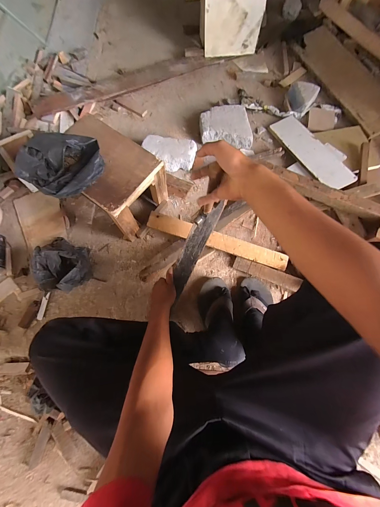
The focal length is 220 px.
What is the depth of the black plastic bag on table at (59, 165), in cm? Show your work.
Endpoints: (14, 165), (104, 165)
Real span ≈ 25.1 cm
Span in the image = 104 - 14 = 90 px
Depth = focal length × real span / span in the image = 220 × 25.1 / 90 = 61.4 cm
